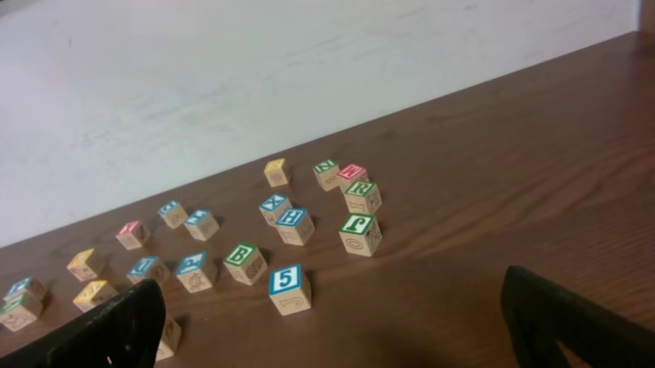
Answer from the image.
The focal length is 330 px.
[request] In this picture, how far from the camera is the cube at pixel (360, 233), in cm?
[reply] 32.2 centimeters
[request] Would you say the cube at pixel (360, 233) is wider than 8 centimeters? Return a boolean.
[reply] false
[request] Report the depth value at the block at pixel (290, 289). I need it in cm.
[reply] 29.1 centimeters
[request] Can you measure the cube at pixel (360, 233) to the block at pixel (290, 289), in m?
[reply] 0.085 meters
